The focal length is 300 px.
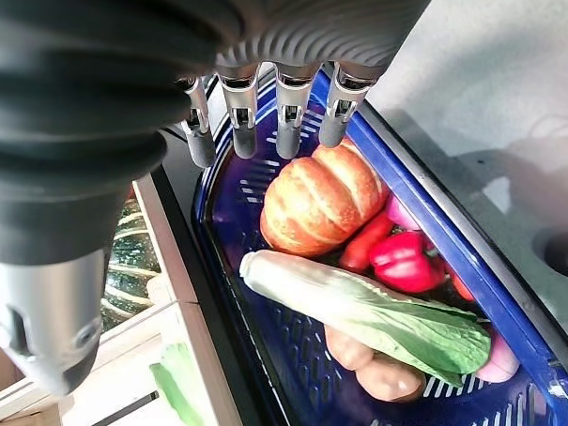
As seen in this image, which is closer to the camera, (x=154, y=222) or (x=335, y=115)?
(x=335, y=115)

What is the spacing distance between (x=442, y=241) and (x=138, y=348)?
0.464 m

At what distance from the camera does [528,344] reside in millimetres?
244

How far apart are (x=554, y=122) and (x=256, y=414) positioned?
2.141ft

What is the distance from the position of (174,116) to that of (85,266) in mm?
40

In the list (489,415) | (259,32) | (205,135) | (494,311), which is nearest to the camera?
(259,32)

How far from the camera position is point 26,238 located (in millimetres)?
55

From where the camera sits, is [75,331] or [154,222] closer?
[75,331]

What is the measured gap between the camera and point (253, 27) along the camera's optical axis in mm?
71

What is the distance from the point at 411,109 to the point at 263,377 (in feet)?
1.851

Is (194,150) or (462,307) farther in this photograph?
(462,307)

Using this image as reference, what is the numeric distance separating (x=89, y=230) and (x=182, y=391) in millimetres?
435

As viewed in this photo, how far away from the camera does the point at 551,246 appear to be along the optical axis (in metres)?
0.513

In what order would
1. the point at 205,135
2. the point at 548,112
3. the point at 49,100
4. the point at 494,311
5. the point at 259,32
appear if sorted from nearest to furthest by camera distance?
the point at 49,100 → the point at 259,32 → the point at 205,135 → the point at 494,311 → the point at 548,112

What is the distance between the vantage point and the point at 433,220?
0.283 meters

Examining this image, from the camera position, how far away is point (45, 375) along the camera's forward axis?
3.12 inches

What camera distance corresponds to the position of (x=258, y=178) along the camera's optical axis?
0.532 m

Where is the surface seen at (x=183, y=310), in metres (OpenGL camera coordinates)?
(-0.126, -0.121, -0.359)

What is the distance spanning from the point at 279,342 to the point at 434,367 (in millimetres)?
200

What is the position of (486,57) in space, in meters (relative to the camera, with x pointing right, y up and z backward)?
(0.373, 0.287, -0.588)

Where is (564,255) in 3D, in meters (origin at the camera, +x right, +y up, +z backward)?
(0.449, -0.069, -0.503)

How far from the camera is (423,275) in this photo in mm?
401

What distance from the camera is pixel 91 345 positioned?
0.289ft
